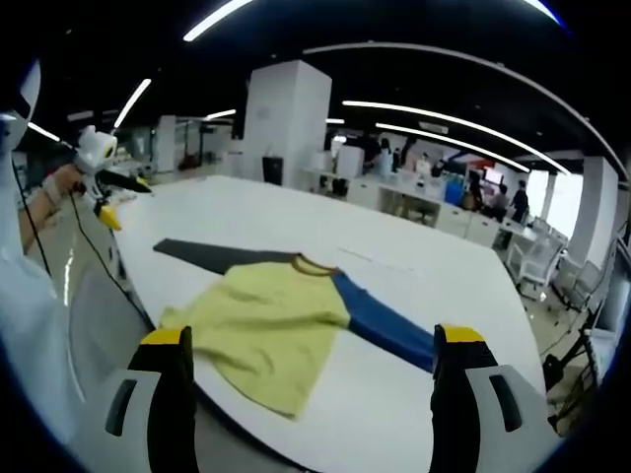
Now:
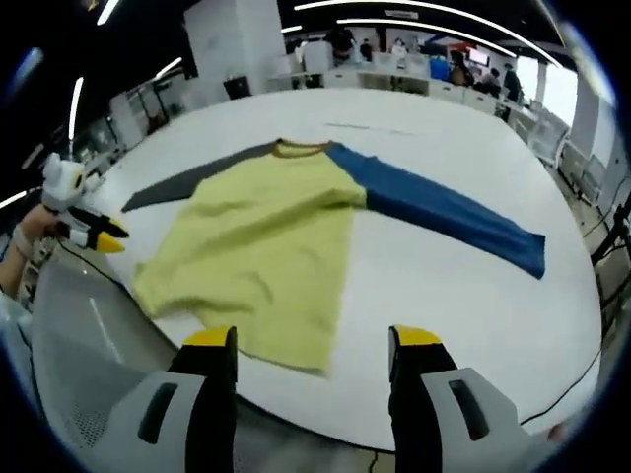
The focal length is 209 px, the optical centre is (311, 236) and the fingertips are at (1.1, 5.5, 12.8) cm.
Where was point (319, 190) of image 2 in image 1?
[320, 310]
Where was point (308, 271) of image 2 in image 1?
[300, 360]
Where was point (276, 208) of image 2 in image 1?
[288, 314]
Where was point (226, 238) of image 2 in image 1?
[247, 323]
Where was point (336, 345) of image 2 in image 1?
[306, 404]
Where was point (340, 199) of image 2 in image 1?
[332, 319]
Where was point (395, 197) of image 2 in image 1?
[371, 326]
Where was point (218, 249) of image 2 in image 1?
[240, 327]
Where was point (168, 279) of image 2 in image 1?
[197, 333]
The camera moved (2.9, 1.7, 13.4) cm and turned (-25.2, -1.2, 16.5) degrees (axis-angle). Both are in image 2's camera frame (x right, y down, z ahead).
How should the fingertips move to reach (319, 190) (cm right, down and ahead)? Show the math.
Same point in image 1: (320, 310)
Lens distortion: too large to triangulate
Estimated depth ≈ 27.0 cm
Right of the camera ≈ 1.1 cm
Down from the camera ≈ -6.1 cm
Offset = (right, down, depth) - fingertips = (1.1, -6.1, 27.0) - (1.1, 5.5, 12.8) = (0.0, -11.6, 14.2) cm
Would closing now pinch that exact spot? no
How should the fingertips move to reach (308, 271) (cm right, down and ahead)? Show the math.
Same point in image 1: (300, 360)
Lens distortion: too large to triangulate
Estimated depth ≈ 21.8 cm
Right of the camera = (x - centre x) * depth / focal length = (308 - 311) * 21.8 / 209 = -0.3 cm
Down from the camera = (y - centre y) * depth / focal length = (271 - 236) * 21.8 / 209 = 3.7 cm
Offset = (right, down, depth) - fingertips = (-0.3, 3.7, 21.8) - (1.1, 5.5, 12.8) = (-1.4, -1.8, 9.0) cm
Would closing now pinch that exact spot? no
